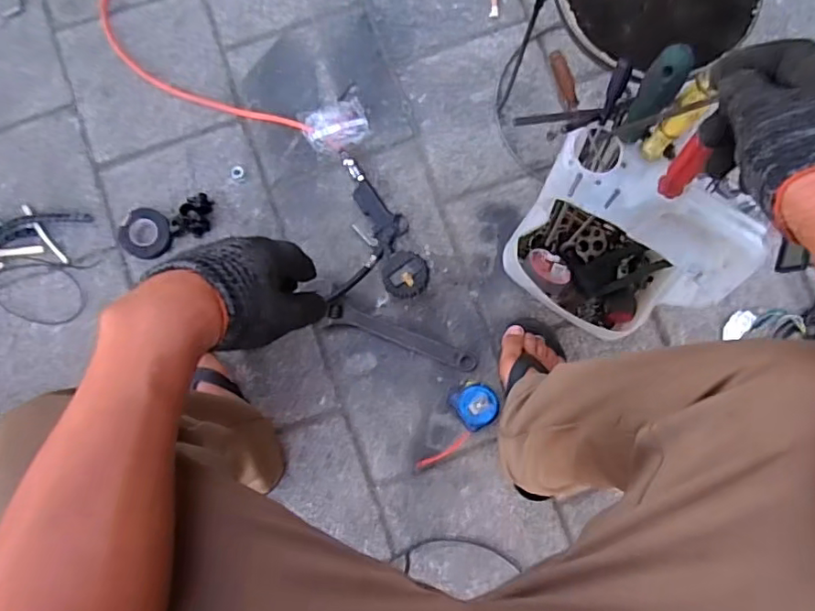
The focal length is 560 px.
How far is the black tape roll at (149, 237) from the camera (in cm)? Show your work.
Opposite edges: (118, 235), (172, 234)
Real size ~ 8.6 cm
Size in the image = sqrt((172 - 118)**2 + (235 - 234)**2) = 54 px
Depth = focal length * real size / size in the image = 560 * 8.6 / 54 = 89.2 cm
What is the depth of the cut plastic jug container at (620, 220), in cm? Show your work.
Opposite edges: (556, 156), (764, 266)
Real size ~ 30.1 cm
Size in the image = sqrt((764 - 556)**2 + (266 - 156)**2) = 235 px
Depth = focal length * real size / size in the image = 560 * 30.1 / 235 = 71.7 cm
